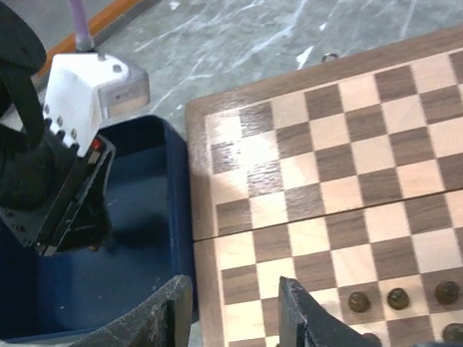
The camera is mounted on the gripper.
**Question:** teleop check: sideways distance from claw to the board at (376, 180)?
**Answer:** right by 105 mm

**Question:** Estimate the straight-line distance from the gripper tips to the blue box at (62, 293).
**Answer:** 340 mm

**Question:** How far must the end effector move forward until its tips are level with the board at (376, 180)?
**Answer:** 174 mm

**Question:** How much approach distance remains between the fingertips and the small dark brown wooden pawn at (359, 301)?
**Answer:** 86 mm

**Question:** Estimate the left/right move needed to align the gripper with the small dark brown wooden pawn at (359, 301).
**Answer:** right by 85 mm

